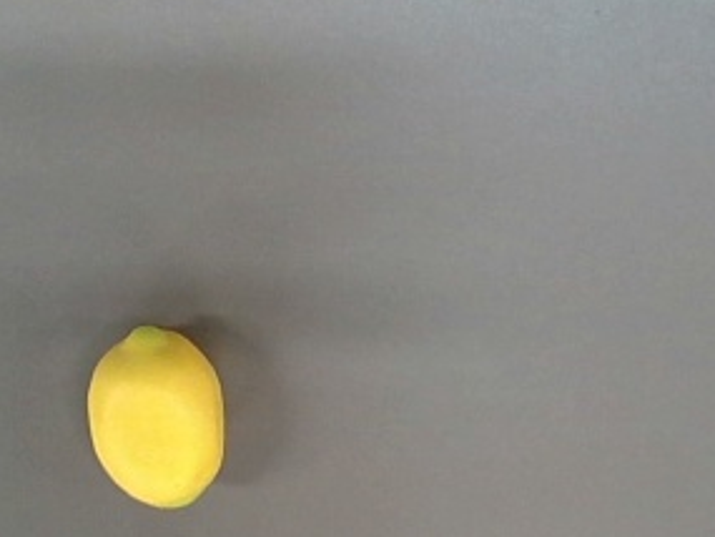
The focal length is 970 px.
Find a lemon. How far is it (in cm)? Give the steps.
Location: (156, 387)
Edges: (155, 327), (155, 505)
Size in pixels = 505 − 327 = 178 px
Actual size ≈ 8.5 cm
Distance from the camera = focal length × actual size ÷ size in pixels = 970 × 8.5 ÷ 178 = 46.3 cm
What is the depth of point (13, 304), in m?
0.478
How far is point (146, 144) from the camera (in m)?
0.454
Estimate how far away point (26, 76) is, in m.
0.443
